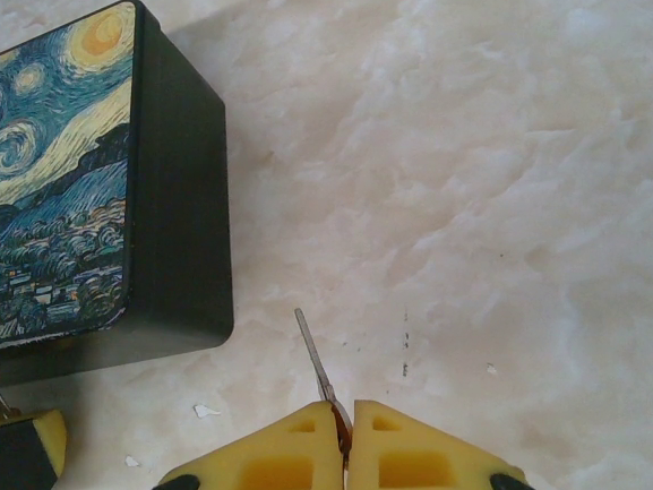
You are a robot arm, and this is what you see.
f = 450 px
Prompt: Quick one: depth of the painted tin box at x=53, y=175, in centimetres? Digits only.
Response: 21.1

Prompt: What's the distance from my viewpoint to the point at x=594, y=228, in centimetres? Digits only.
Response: 20.7

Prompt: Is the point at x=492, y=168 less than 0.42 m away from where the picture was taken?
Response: yep

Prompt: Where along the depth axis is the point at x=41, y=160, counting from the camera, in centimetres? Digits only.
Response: 21.8

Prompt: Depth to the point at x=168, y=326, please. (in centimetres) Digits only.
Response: 20.1

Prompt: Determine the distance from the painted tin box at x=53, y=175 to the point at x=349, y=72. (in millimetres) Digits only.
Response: 178

